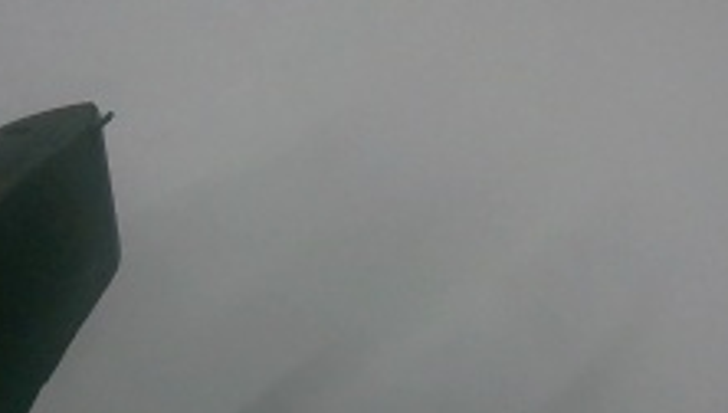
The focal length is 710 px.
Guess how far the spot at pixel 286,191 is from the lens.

6.0 inches.

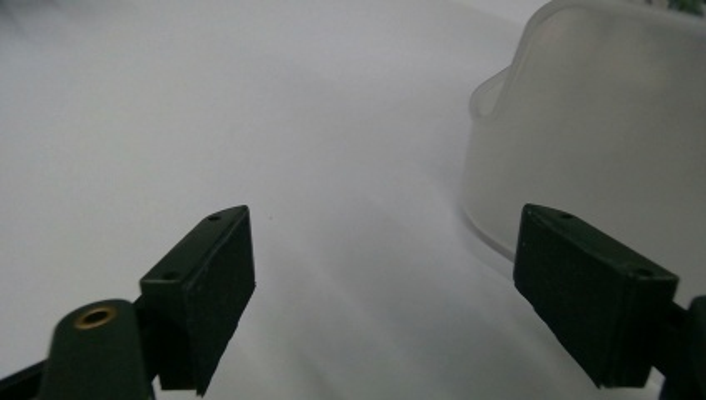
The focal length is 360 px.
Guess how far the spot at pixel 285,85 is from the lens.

8.6 inches.

